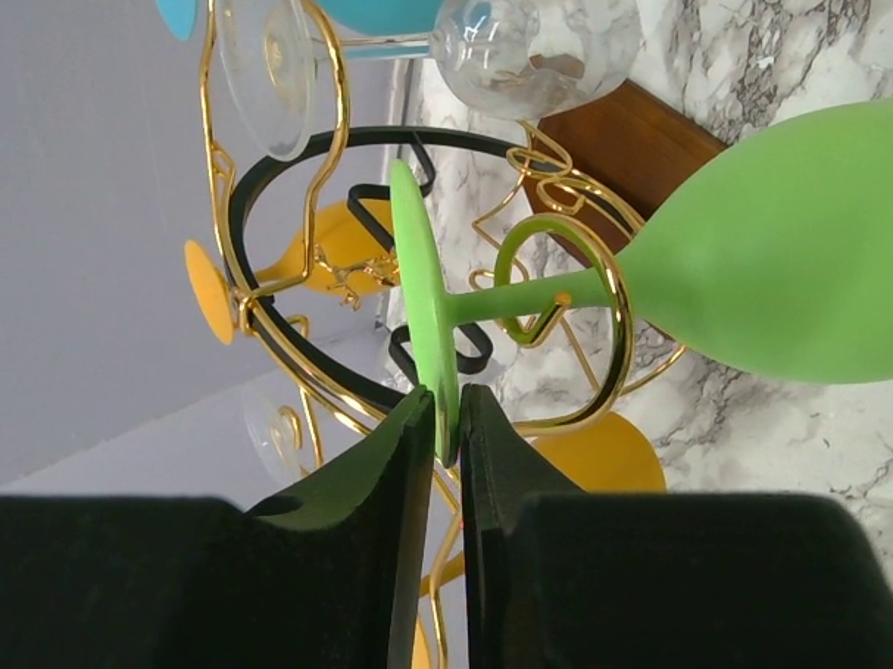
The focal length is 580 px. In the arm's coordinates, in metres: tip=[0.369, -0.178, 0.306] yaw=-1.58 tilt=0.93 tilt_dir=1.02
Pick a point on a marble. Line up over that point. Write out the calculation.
Marble: at (756, 44)
Spot straight below the gripper: (847, 209)
Error right in the image ≈ -0.067 m
Error up in the image ≈ 0.083 m
Image right, in the arm's axes = (cos(yaw), sin(yaw)) = (cos(-1.58), sin(-1.58)) = (-0.009, -1.000)
Image up, in the arm's axes = (-sin(yaw), cos(yaw)) = (1.000, -0.009)
Move = error right × image right + error up × image up = -0.067 × (-0.009, -1.000) + 0.083 × (1.000, -0.009) = (0.084, 0.066) m
Target = tip + move = (0.369, -0.178) + (0.084, 0.066) = (0.453, -0.112) m
Length of the move = √(0.084² + 0.066²) = 0.107 m
Lined up before moving (within 0.02 m)? 0.107 ≥ 0.02, so no
